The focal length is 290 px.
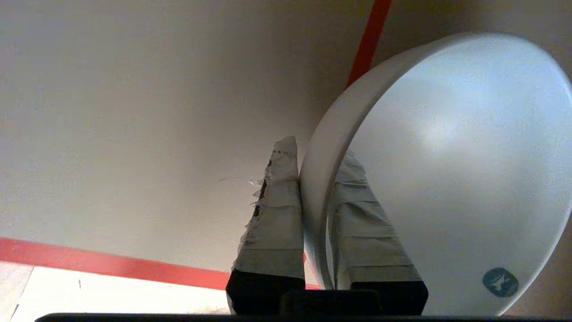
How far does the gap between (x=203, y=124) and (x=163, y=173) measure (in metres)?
0.025

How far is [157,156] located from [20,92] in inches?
1.86

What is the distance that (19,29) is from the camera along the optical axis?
3.69 inches

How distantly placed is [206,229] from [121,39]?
0.081 metres

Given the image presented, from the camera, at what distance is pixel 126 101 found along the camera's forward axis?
0.352ft

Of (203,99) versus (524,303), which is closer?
(203,99)

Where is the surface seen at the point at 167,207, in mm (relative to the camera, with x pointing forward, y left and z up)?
(120, 50, -18)

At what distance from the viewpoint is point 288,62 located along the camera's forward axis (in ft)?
0.413

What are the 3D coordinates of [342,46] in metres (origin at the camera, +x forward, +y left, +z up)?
(0.134, -0.026, 0.055)

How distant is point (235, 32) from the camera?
11.6 centimetres

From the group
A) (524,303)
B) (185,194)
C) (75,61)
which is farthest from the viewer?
(524,303)

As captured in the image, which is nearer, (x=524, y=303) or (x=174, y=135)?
(x=174, y=135)

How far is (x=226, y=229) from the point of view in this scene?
131 millimetres

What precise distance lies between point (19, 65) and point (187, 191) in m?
0.069

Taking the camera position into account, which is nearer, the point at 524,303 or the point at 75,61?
the point at 75,61

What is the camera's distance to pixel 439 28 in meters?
0.154

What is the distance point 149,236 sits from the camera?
12.0cm

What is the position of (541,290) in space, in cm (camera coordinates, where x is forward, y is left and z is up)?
(22.3, -19.8, -9.7)

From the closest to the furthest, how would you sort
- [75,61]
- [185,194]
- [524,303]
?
1. [75,61]
2. [185,194]
3. [524,303]

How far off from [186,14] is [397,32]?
0.330ft

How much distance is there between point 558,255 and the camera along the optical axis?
22.2 cm

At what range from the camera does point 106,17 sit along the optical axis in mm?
102
